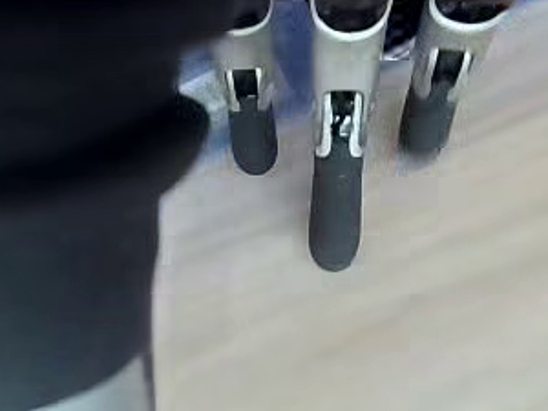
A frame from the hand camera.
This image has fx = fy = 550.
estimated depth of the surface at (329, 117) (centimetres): 12.1
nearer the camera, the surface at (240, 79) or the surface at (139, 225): surface at (139, 225)
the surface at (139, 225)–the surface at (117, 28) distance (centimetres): 1.6
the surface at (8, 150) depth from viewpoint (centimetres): 4.1
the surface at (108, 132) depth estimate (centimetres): 4.6
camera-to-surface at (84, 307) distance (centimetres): 4.8
